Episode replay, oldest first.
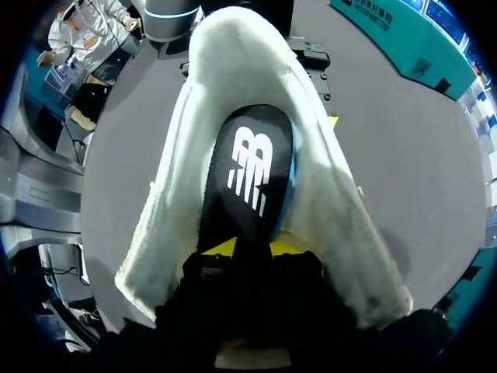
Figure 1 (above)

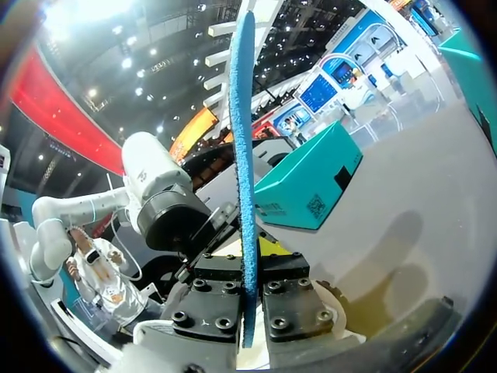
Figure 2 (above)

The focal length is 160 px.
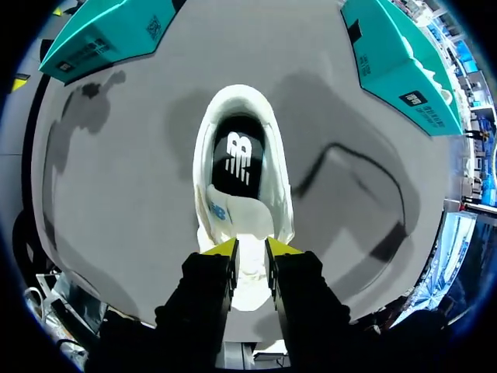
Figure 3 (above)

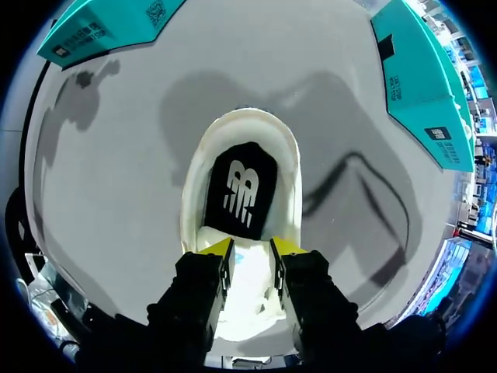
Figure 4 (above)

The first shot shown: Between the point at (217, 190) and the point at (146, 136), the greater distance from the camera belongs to the point at (146, 136).
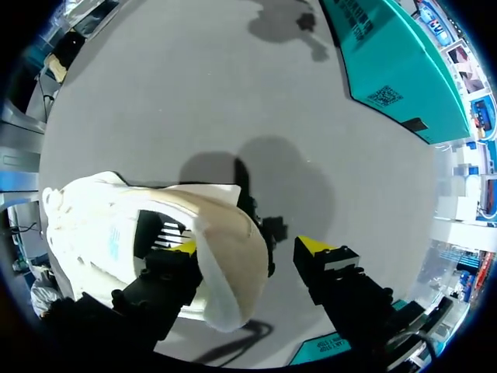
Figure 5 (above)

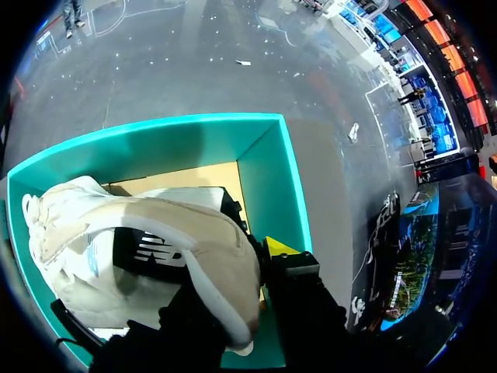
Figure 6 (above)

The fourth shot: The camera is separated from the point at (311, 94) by 18.3 centimeters.
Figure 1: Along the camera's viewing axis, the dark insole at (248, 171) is 10.7 centimeters out.
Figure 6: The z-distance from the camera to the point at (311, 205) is 32.1 centimeters.
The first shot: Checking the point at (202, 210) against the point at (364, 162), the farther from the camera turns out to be the point at (364, 162).
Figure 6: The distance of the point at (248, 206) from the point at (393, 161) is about 344.2 centimeters.
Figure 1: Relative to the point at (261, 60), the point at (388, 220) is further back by 5.3 centimeters.
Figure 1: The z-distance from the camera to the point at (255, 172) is 10.6 centimeters.
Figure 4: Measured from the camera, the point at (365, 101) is 19.0 centimeters away.
